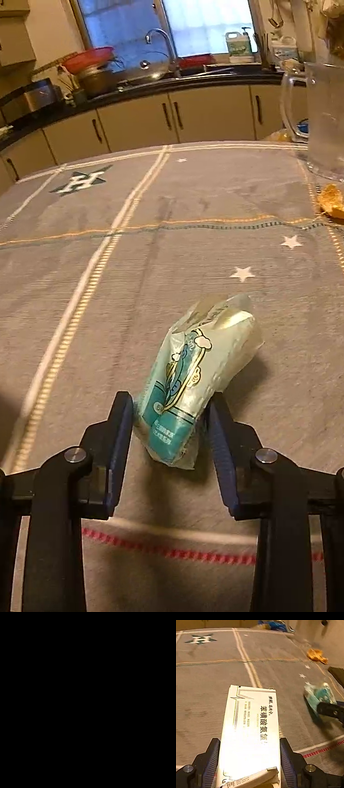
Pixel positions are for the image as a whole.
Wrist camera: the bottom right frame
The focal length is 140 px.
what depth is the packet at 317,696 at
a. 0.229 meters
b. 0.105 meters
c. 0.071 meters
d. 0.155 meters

a

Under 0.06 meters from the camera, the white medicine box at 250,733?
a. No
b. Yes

a

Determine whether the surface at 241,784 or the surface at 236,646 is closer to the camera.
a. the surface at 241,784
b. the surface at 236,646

a

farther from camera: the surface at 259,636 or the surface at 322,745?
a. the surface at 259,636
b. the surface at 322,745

a

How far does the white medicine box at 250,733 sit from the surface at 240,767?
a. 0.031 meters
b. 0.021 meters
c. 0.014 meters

a

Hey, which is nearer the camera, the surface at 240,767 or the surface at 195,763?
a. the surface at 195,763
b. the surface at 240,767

a

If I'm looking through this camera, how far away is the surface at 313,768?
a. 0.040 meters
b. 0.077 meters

b

